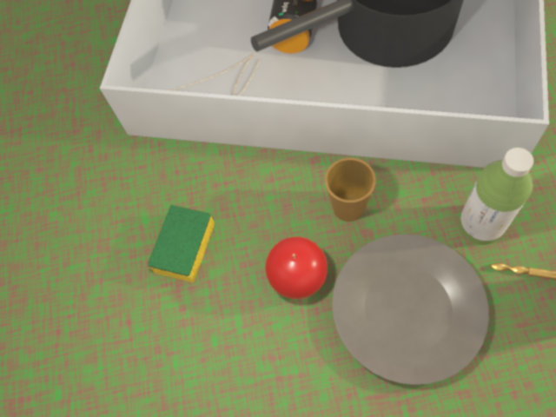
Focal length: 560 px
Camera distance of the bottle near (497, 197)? 65.7 cm
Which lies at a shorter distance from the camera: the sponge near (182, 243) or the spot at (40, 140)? the sponge near (182, 243)
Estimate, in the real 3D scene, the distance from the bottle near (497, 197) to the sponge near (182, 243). 41.0 cm
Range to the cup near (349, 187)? 80.4 cm
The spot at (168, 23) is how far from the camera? 99.3 cm
